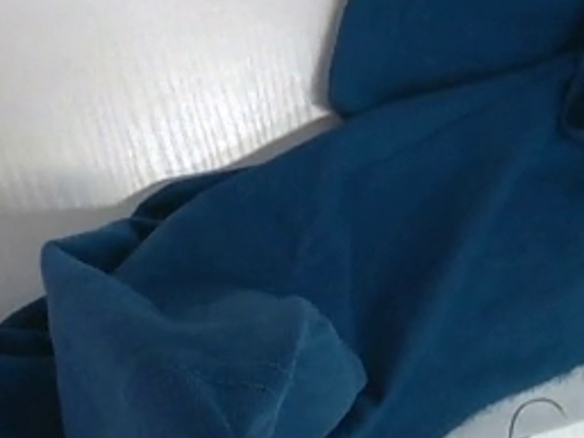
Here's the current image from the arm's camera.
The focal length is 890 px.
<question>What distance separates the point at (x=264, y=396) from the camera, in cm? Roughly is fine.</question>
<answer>17 centimeters.</answer>
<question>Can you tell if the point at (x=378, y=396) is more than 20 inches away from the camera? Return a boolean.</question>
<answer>False</answer>
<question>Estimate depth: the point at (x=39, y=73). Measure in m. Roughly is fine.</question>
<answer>0.32 meters.</answer>
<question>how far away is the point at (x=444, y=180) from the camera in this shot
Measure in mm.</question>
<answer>350 millimeters.</answer>
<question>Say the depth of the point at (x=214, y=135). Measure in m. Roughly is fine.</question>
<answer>0.34 meters.</answer>
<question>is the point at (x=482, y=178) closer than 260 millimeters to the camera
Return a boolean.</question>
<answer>False</answer>
